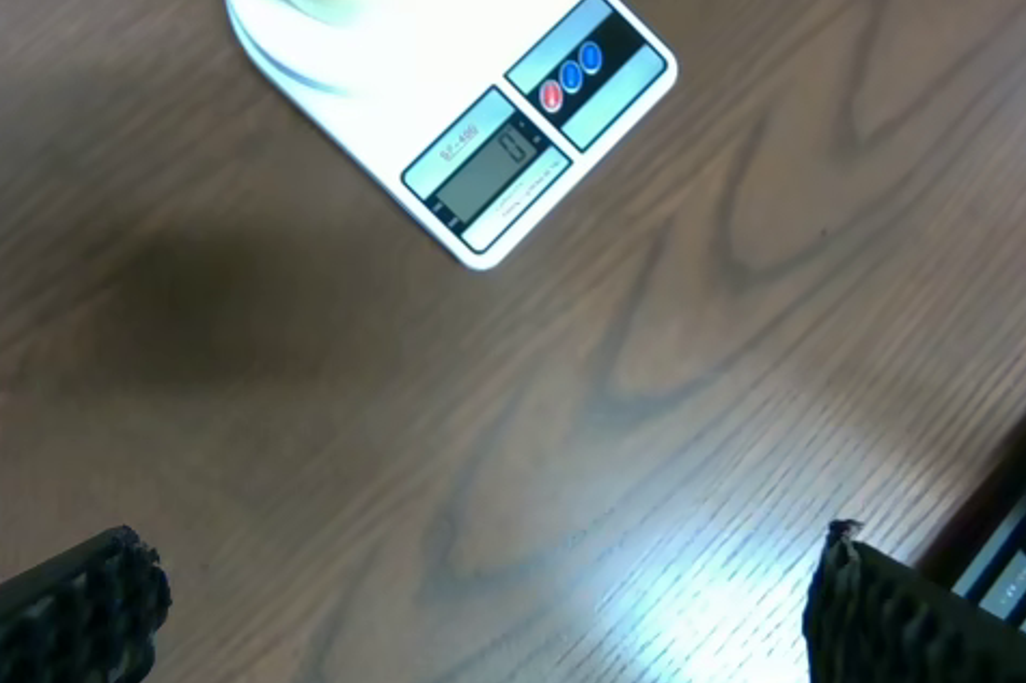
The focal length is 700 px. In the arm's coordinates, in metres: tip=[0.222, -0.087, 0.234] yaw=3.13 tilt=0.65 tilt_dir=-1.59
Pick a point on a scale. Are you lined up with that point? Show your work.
Scale: at (507, 138)
Spot straight below the gripper: (485, 500)
Gap right in the image ≈ 0.009 m
Gap up in the image ≈ 0.172 m
Image right, in the arm's axes = (cos(yaw), sin(yaw)) = (cos(3.13), sin(3.13)) = (-1.000, 0.012)
Image up, in the arm's axes = (-sin(yaw), cos(yaw)) = (-0.012, -1.000)
Move = gap right × image right + gap up × image up = 0.009 × (-1.000, 0.012) + 0.172 × (-0.012, -1.000) = (-0.011, -0.172) m
Target = tip + move = (0.222, -0.087) + (-0.011, -0.172) = (0.211, -0.259) m
Length of the move = √((-0.011)² + (-0.172)²) = 0.172 m
Lined up (within 0.02 m)? 0.172 ≥ 0.02, so no
